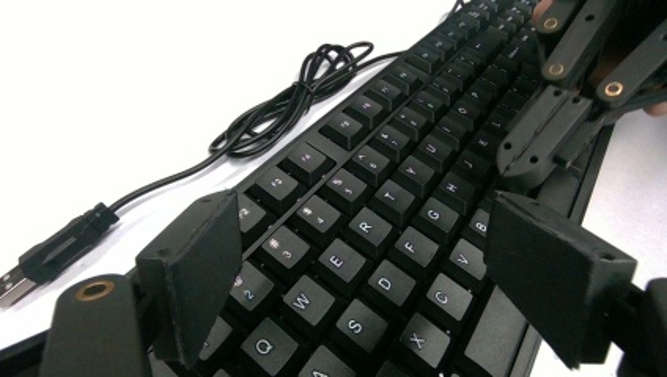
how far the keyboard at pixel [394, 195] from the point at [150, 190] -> 4.2 inches
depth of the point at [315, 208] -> 5.4 inches
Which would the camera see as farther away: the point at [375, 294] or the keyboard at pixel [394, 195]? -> The keyboard at pixel [394, 195]
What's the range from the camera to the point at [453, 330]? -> 4.6 inches
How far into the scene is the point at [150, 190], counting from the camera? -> 5.9 inches
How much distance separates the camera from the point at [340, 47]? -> 9.1 inches
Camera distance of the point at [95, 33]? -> 9.0 inches
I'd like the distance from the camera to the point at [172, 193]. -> 6.3 inches
